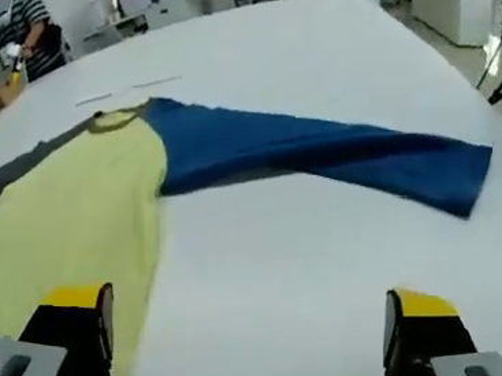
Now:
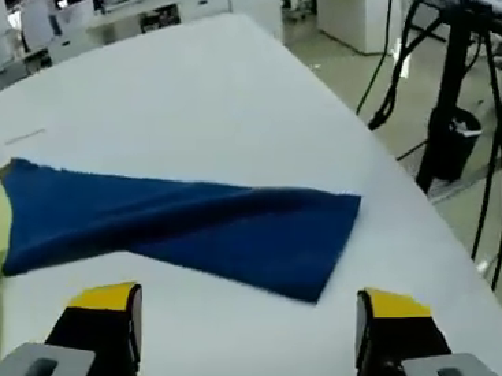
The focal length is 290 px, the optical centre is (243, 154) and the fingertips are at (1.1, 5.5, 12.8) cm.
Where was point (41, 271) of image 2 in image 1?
[206, 191]
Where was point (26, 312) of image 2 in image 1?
[185, 231]
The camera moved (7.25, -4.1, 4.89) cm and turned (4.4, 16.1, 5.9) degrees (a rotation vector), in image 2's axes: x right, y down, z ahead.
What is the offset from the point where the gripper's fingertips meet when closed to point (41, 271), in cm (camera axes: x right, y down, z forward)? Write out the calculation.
In image 1: (206, 191)
Lens distortion: too large to triangulate
Depth by eye ≈ 17.9 cm
Right of the camera ≈ -16.3 cm
Down from the camera ≈ 9.5 cm
From the fingertips = (right, down, depth) − fingertips = (-16.3, 9.5, 17.9) − (1.1, 5.5, 12.8) = (-17.4, 4.0, 5.1) cm
Between the fingers? no
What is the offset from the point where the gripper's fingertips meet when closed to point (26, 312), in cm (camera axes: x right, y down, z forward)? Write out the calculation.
In image 1: (185, 231)
Lens distortion: too large to triangulate
Depth by eye ≈ 14.3 cm
Right of the camera ≈ -15.8 cm
Down from the camera ≈ 11.6 cm
From the fingertips = (right, down, depth) − fingertips = (-15.8, 11.6, 14.3) − (1.1, 5.5, 12.8) = (-16.9, 6.1, 1.5) cm
Between the fingers? no
